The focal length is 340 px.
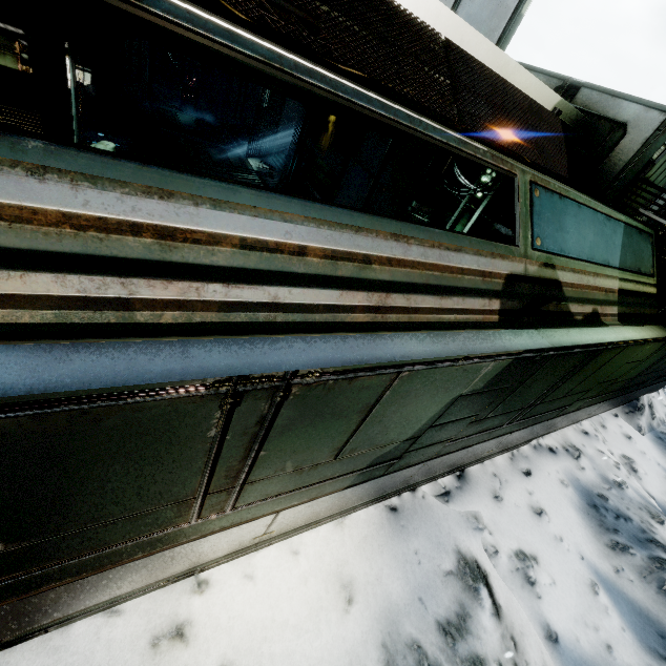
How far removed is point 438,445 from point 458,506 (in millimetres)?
1984

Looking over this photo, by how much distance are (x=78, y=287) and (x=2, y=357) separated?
0.99 feet

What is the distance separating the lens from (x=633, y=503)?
617 cm

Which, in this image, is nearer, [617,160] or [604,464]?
[617,160]

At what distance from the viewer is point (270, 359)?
1.42 metres

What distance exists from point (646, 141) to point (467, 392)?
527 cm

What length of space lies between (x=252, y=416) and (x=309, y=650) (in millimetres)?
2941

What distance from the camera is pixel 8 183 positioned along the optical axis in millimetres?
1076

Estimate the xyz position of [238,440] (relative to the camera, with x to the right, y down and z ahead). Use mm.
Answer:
(-463, 531, 1656)

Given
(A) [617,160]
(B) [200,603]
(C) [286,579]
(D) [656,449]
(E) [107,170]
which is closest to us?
(E) [107,170]

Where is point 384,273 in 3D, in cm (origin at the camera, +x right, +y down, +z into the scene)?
(30, -34, 196)

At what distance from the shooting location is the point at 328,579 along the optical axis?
11.6 feet

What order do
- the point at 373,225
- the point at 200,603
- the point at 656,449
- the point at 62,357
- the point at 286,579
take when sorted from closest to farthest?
the point at 62,357, the point at 373,225, the point at 200,603, the point at 286,579, the point at 656,449

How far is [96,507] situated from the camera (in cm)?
155

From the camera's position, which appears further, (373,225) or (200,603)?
(200,603)

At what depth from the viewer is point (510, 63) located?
4198 mm

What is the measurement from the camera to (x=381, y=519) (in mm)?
4213

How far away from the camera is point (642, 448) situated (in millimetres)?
8163

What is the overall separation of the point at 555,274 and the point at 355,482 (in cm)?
268

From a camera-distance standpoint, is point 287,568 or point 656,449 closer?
point 287,568

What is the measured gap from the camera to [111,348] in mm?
1170

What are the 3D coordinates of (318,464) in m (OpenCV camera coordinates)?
(-0.10, 0.93, 2.38)

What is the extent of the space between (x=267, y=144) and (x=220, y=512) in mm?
17630
